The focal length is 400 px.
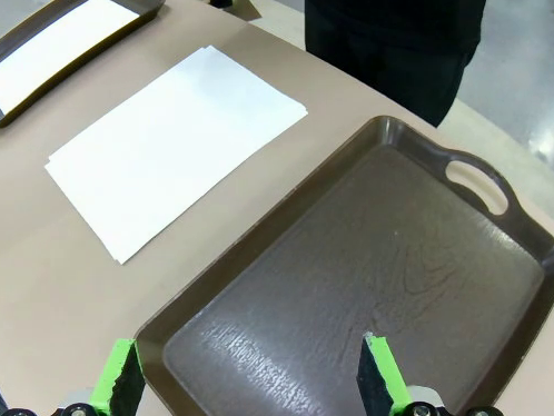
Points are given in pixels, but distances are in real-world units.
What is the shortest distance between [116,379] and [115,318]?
31.1 centimetres

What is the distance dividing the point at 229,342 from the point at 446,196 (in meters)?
0.279

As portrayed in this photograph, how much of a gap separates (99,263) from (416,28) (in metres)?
0.570

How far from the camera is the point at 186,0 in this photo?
66.5cm

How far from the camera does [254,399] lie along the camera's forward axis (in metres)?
0.333

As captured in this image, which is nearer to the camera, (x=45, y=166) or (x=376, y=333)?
(x=376, y=333)

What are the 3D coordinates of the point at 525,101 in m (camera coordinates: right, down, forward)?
(1.257, -0.541, 1.705)

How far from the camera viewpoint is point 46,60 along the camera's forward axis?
0.614m

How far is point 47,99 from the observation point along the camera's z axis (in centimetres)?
56.4

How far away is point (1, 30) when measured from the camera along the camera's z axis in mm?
2437

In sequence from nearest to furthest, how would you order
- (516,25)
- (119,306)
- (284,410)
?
1. (284,410)
2. (119,306)
3. (516,25)

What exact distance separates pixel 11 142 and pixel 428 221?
0.596 m

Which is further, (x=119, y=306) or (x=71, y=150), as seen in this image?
(x=71, y=150)

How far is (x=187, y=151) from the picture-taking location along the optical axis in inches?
19.00

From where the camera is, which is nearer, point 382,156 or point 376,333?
point 376,333

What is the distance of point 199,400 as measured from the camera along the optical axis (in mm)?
334

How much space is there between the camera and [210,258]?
411 millimetres

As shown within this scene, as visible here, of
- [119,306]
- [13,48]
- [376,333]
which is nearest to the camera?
[376,333]

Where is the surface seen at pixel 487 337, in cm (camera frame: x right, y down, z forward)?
(20.9, 12.4, 34.4)

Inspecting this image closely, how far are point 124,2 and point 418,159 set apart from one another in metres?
0.623

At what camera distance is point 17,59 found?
24.87 inches

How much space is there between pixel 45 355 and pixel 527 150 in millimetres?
1881

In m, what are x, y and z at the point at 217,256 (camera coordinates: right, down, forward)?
(-0.062, 0.050, 0.415)
